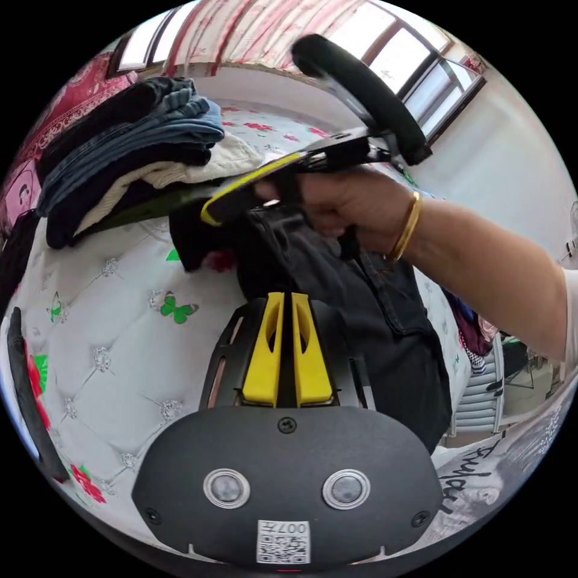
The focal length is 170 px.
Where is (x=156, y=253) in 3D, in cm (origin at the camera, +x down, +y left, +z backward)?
(-7.2, 24.0, -23.7)

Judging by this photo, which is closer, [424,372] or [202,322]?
[202,322]

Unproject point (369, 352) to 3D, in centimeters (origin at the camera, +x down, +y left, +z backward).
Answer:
(11.1, -14.8, -29.2)

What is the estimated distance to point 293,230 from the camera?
35.7 centimetres

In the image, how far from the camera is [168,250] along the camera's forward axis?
249 millimetres

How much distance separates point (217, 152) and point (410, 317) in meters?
0.655

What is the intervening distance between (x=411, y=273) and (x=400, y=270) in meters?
0.044

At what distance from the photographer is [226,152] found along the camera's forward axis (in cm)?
35.3

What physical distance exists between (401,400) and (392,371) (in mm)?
75

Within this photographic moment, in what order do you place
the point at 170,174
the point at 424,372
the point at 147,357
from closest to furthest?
the point at 147,357 → the point at 170,174 → the point at 424,372

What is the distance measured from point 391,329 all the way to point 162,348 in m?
0.431

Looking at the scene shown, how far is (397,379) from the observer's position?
0.956 ft

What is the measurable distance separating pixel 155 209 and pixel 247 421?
15.57 inches

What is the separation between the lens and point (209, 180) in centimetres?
33.5

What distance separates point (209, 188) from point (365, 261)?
426 mm

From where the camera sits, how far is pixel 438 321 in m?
0.457

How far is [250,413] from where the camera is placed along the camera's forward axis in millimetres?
50

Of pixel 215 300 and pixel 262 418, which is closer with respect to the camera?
pixel 262 418

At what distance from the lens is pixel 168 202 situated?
0.263 meters

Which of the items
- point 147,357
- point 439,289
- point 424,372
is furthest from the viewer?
point 439,289

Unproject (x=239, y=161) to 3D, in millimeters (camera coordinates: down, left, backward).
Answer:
(-364, 143, -365)

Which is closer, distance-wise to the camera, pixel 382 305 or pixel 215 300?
pixel 215 300

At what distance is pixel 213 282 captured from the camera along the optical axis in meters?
0.257
